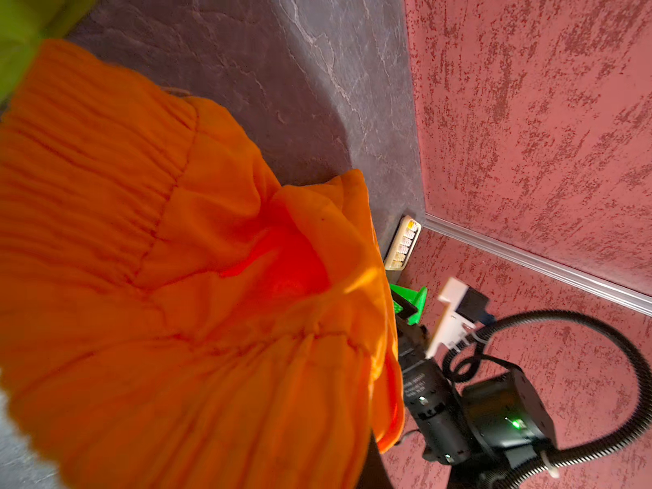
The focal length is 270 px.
How far does the surface at [414, 31] lie from the point of view of this shot? A rough figure will do.
0.36 m
Is it the surface at [379, 168] or the surface at [529, 411] that's closer to the camera?
the surface at [529, 411]
What depth does the camera see the surface at [501, 133] at? A rough figure will do.
0.44 m
Which is the more faraway one, the surface at [613, 423] or the surface at [469, 98]?
the surface at [613, 423]
What's the depth of the surface at [373, 153] in this frame? A rough figure will do.
0.39 m
